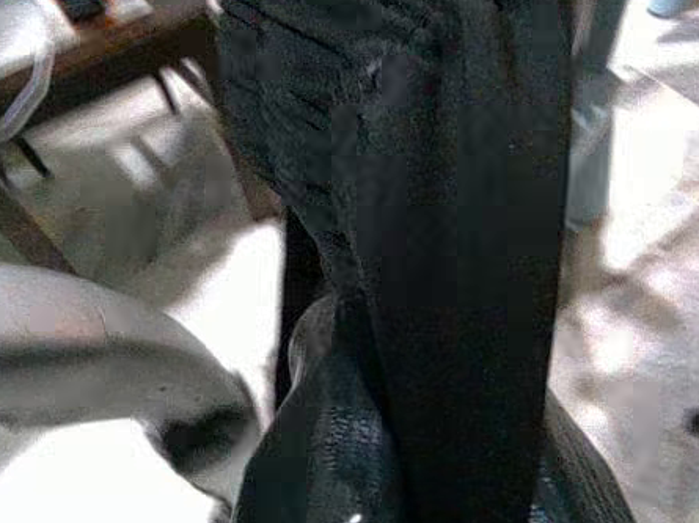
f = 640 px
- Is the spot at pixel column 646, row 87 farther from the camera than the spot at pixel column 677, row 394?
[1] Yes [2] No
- [1] Yes
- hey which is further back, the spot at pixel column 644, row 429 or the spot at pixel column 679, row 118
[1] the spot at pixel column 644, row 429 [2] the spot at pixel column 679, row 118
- [2] the spot at pixel column 679, row 118
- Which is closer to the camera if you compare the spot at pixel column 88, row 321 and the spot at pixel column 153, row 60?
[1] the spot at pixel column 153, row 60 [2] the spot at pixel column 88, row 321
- [2] the spot at pixel column 88, row 321
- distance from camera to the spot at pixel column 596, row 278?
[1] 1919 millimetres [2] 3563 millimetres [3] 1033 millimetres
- [3] 1033 millimetres
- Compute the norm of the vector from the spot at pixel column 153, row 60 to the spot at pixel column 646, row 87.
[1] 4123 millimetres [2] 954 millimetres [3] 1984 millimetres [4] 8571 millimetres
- [2] 954 millimetres
